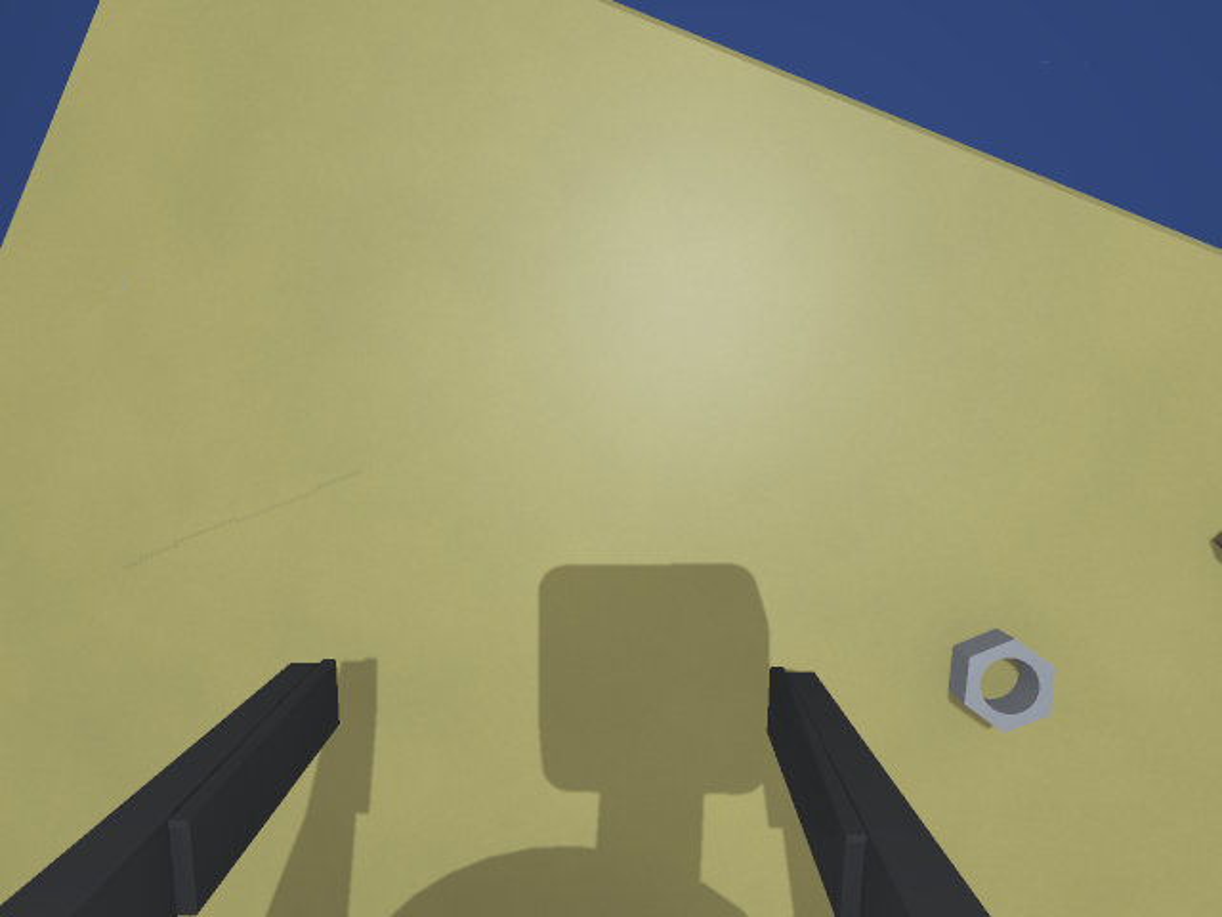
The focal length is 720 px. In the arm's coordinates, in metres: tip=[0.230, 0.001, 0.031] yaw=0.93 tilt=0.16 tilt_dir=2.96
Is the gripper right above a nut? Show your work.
Nut: pixel (1024, 692)
Spot straight below the gripper: (567, 663)
Error right in the image ≈ 0.074 m
Error up in the image ≈ -0.001 m
Image right, in the arm's axes = (cos(yaw), sin(yaw)) = (cos(0.93), sin(0.93)) = (0.598, 0.802)
Image up, in the arm's axes = (-sin(yaw), cos(yaw)) = (-0.802, 0.598)
Move = error right × image right + error up × image up = 0.074 × (0.598, 0.802) + (-0.001) × (-0.802, 0.598) = (0.045, 0.059) m
Target = tip + move = (0.230, 0.001) + (0.045, 0.059) = (0.275, 0.060) m
Distance to move = √(0.045² + 0.059²) = 0.074 m
Lined up (within 0.02 m)? 0.074 ≥ 0.02, so no
